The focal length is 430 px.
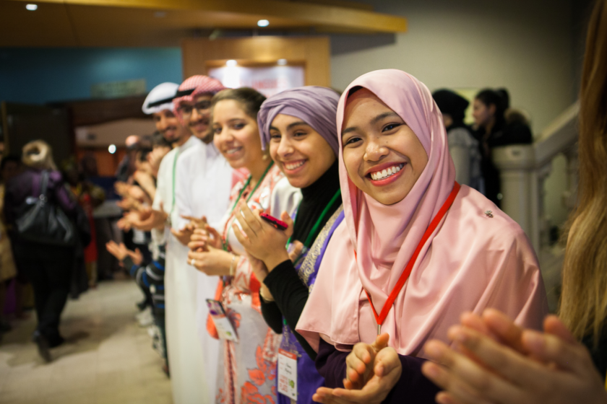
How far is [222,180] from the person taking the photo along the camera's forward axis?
2.14 m

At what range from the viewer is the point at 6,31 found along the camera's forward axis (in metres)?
1.95

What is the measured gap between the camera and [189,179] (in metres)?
2.39

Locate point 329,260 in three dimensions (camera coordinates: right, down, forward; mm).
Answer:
(66, 147, 1077)

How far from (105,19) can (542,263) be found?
3.73m

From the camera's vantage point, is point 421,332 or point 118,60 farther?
point 118,60

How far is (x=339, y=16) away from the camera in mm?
4684

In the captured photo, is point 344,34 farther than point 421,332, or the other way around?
point 344,34

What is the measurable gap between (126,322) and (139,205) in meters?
1.97

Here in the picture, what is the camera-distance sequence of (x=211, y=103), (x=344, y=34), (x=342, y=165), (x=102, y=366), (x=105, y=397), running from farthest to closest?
(x=344, y=34) > (x=102, y=366) > (x=105, y=397) > (x=211, y=103) > (x=342, y=165)

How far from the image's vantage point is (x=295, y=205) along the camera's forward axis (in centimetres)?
149

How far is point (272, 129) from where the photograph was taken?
1.39 metres

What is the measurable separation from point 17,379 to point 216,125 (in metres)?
2.33

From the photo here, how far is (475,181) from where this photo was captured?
2.92 m

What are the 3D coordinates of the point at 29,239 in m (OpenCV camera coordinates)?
(-2.15, 0.29, 3.39)

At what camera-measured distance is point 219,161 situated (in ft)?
7.20

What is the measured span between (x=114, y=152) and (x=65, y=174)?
5.02ft

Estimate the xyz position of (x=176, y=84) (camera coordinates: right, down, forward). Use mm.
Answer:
(-796, -737, 2705)

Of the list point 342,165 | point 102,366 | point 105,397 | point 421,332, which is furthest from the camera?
point 102,366

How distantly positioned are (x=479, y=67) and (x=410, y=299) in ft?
17.7

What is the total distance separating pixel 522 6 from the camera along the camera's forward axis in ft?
17.8

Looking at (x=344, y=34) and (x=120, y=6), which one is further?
(x=344, y=34)

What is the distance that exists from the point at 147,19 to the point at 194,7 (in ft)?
1.39
